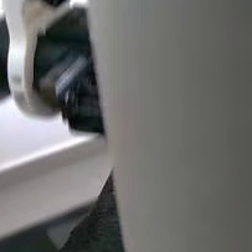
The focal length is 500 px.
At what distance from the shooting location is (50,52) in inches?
9.77

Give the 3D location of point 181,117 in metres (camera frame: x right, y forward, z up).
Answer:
(0.006, 0.050, 0.001)

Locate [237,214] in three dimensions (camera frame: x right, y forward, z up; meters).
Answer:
(0.012, 0.052, -0.009)

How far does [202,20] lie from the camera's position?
0.147ft

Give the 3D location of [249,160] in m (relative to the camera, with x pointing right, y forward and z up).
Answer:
(0.012, 0.048, -0.003)

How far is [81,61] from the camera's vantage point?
9.63 inches

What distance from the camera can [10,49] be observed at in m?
0.253

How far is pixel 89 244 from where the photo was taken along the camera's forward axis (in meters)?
0.074

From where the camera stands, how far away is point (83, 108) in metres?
0.248

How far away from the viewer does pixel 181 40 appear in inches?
1.84

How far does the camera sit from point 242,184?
5.0 cm

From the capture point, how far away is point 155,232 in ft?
0.197
